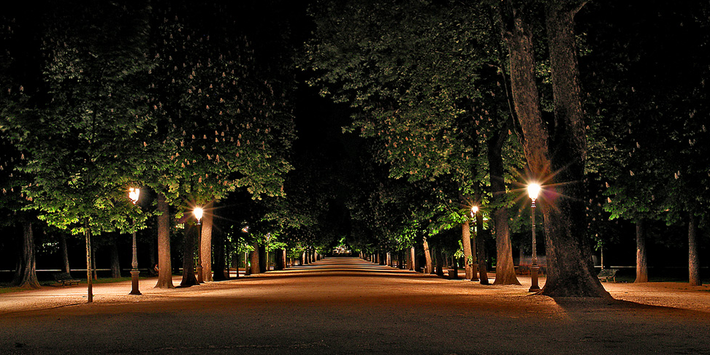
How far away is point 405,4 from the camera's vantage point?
21915 millimetres

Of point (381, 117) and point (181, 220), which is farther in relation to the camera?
point (181, 220)

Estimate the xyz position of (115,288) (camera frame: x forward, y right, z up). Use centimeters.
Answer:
(3550, -1190, -549)

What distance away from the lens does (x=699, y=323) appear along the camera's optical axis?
1316cm

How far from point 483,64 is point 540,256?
5194cm

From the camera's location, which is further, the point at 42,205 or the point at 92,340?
the point at 42,205

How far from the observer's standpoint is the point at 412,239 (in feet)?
170

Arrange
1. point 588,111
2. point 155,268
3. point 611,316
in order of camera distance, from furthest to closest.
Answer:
point 155,268 → point 588,111 → point 611,316

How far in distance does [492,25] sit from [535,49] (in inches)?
150

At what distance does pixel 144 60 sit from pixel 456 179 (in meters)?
16.3

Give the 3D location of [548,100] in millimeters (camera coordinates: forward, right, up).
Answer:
(27663, 7519, 2988)

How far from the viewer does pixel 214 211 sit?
43761 millimetres

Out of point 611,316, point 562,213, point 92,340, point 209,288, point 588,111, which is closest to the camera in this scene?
point 92,340

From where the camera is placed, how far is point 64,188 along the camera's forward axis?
22.3 meters

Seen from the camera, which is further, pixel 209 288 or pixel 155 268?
pixel 155 268

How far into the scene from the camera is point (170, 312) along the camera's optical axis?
1723 cm

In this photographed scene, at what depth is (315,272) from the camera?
2445 inches

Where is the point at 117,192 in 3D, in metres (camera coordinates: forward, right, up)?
(23.78, -7.90, -0.50)

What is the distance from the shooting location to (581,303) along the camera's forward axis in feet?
61.3

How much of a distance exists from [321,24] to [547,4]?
8106mm

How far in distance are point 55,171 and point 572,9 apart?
16.3m

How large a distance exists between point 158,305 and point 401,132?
489 inches

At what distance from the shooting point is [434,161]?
29.4m
